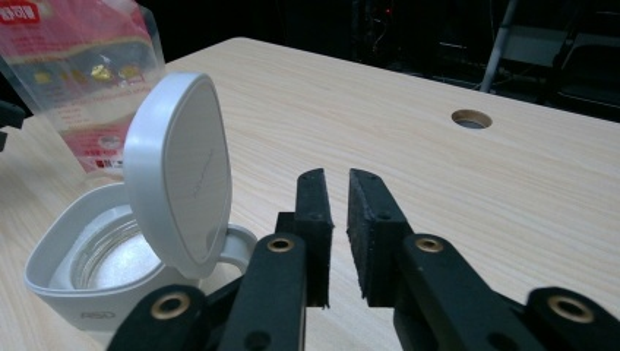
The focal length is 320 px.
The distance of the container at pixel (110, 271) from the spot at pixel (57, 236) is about 3.3 cm.
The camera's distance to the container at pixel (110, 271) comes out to 17.9 cm.
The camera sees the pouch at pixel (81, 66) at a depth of 28.4 cm.
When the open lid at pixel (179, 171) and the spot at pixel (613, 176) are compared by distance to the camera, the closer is the open lid at pixel (179, 171).
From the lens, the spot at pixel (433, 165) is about 34.7 cm away.
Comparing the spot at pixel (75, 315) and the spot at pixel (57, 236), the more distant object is the spot at pixel (57, 236).
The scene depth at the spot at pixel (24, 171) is 38.1 cm.
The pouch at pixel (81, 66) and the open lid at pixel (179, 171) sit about 25.6 cm from each other.
